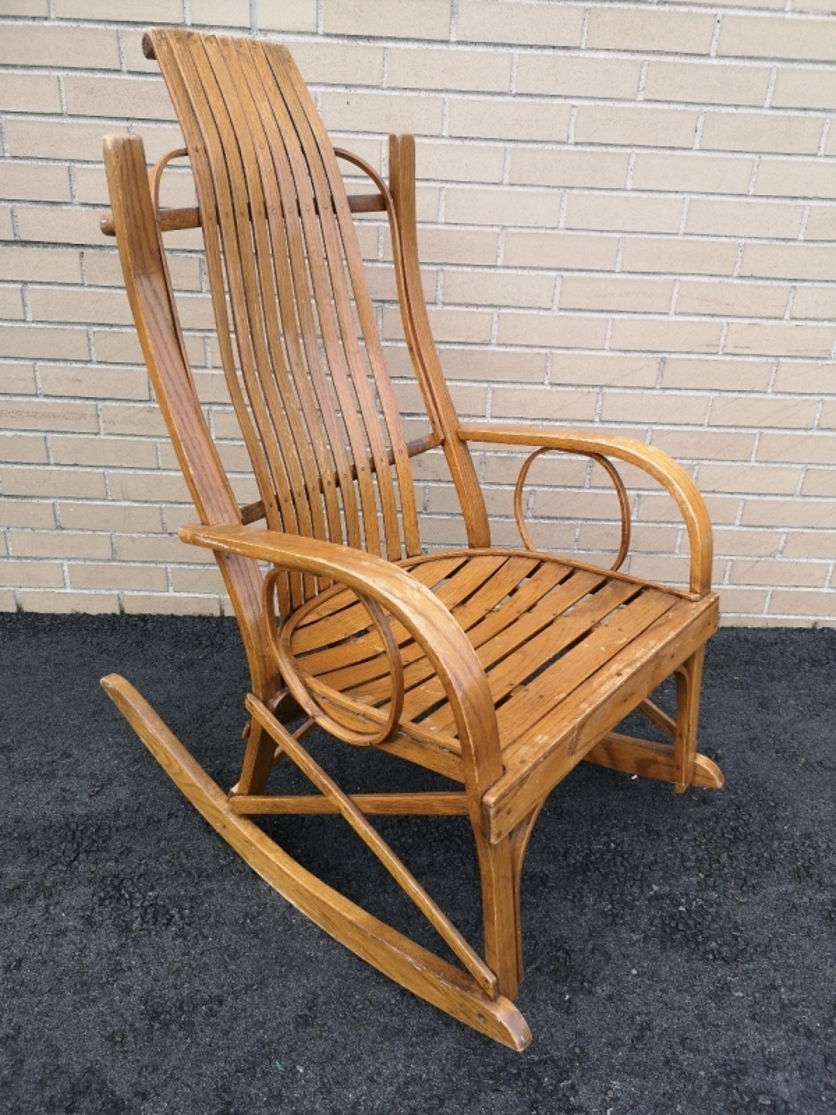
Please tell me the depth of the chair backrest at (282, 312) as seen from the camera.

Close to 6 feet.

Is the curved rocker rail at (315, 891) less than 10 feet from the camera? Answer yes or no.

yes

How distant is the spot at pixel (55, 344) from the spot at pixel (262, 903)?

3 feet or so.

